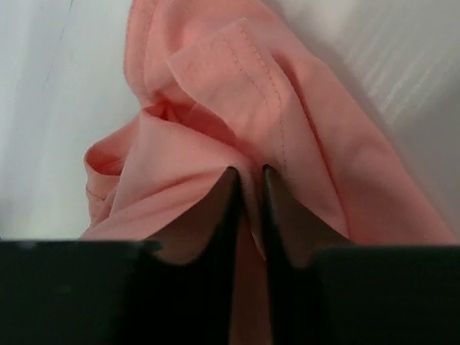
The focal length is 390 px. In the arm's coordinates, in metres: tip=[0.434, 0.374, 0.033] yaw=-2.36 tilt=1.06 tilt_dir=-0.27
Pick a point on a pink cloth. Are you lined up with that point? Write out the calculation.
Pink cloth: at (232, 92)
Going straight down, the gripper lands at: (284, 167)
Gap right in the image ≈ 0.003 m
Gap up in the image ≈ 0.030 m
Image right, in the arm's axes = (cos(yaw), sin(yaw)) = (cos(-2.36), sin(-2.36)) = (-0.710, -0.704)
Image up, in the arm's axes = (-sin(yaw), cos(yaw)) = (0.704, -0.710)
Move = gap right × image right + gap up × image up = 0.003 × (-0.710, -0.704) + 0.030 × (0.704, -0.710) = (0.019, -0.023) m
New position = tip + move = (0.434, 0.374) + (0.019, -0.023) = (0.453, 0.351) m
Length of the move = √(0.019² + (-0.023)²) = 0.030 m
Lined up (within 0.02 m)? 0.030 ≥ 0.02, so no
